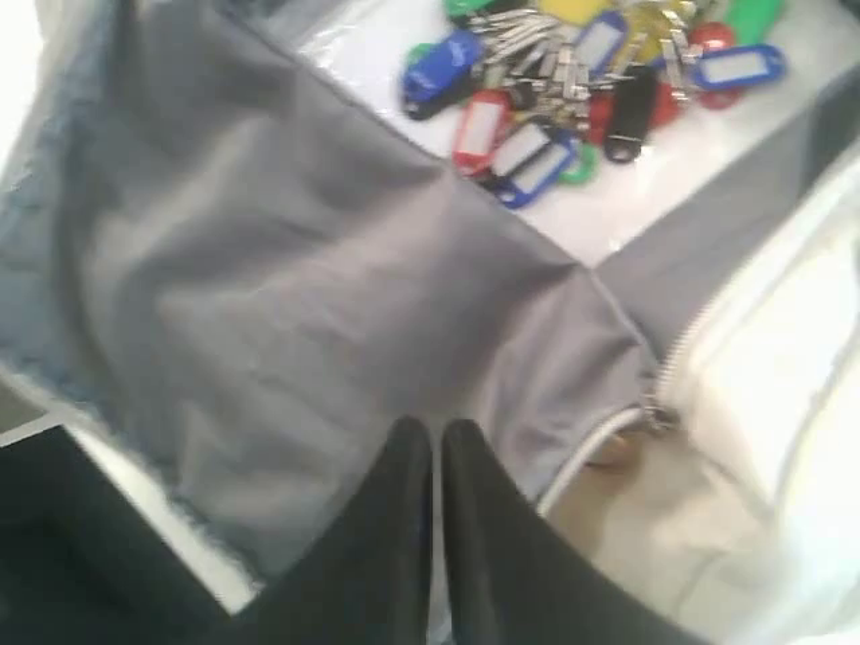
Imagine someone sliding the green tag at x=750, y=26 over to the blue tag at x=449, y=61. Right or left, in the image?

left

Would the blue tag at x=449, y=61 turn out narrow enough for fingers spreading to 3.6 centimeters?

Yep

